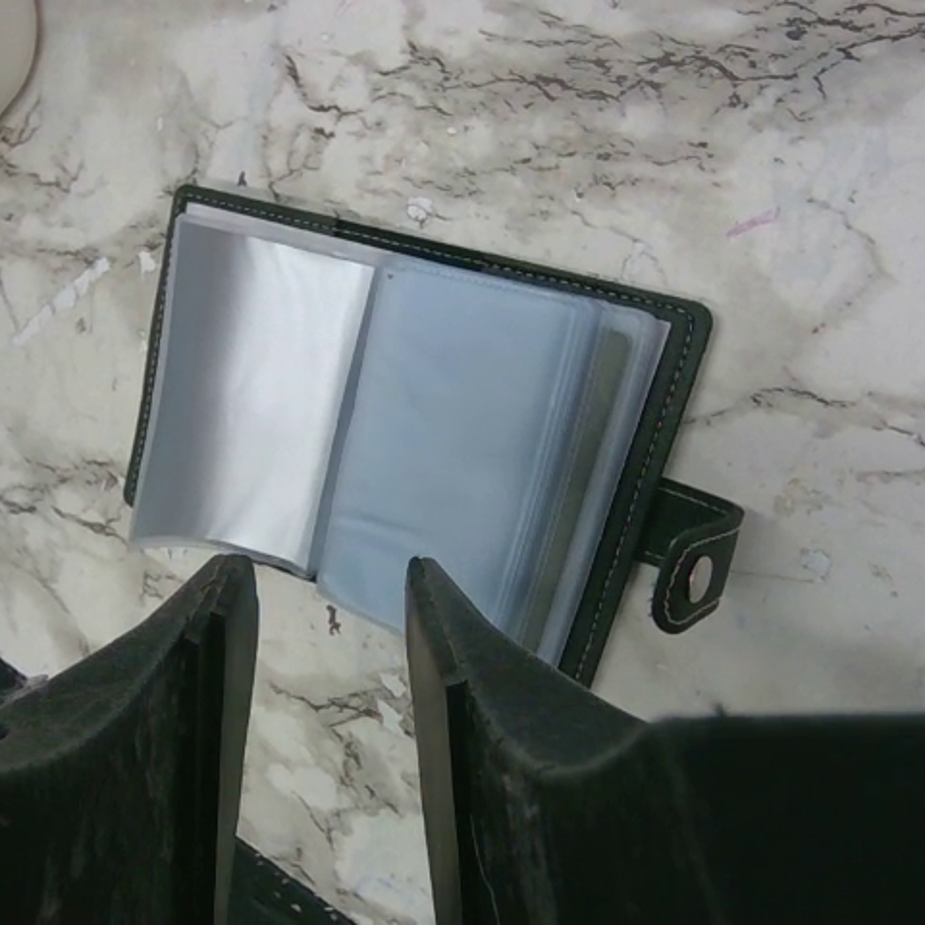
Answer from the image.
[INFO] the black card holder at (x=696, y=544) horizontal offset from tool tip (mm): right by 72
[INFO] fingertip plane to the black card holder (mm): 13
